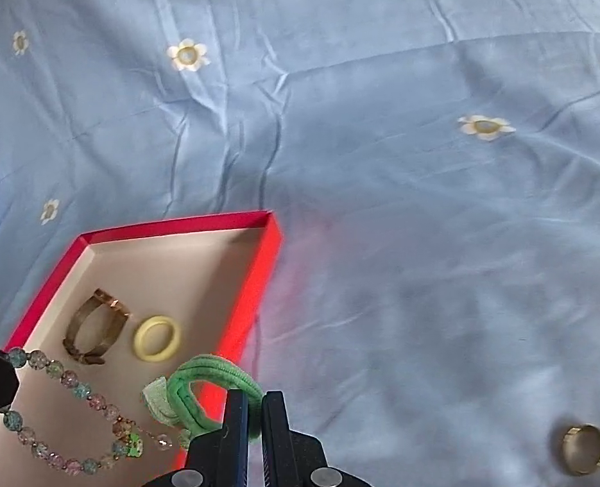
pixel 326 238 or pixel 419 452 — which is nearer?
pixel 419 452

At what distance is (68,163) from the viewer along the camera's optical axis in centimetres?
51.7

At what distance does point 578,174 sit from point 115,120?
509 millimetres

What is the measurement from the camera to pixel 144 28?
40.6cm

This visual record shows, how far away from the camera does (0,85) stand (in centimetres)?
50.3

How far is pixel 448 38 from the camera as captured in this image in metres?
0.342

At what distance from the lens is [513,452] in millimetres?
137

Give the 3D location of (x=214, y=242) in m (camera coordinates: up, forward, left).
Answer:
(0.002, 0.308, 0.068)

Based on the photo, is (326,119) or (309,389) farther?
(326,119)

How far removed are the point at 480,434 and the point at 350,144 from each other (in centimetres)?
25.8

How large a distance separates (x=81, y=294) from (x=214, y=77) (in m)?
0.275

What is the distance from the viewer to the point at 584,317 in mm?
163

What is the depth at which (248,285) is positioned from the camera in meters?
0.237

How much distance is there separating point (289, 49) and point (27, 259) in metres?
0.443

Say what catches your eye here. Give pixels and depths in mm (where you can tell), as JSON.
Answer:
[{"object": "red tray", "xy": [261, 270], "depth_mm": 257}, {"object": "green hair tie", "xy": [213, 375]}, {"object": "smooth pale-yellow ring", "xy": [156, 337]}, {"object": "blue flowered sheet", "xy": [370, 116], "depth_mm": 359}, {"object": "brown metal bangle", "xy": [95, 331]}, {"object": "beaded bracelet", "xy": [75, 424]}]

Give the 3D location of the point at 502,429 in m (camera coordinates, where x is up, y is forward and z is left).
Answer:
(-0.079, 0.147, -0.094)

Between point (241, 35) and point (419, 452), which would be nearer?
point (419, 452)

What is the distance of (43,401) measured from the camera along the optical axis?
24.0 cm
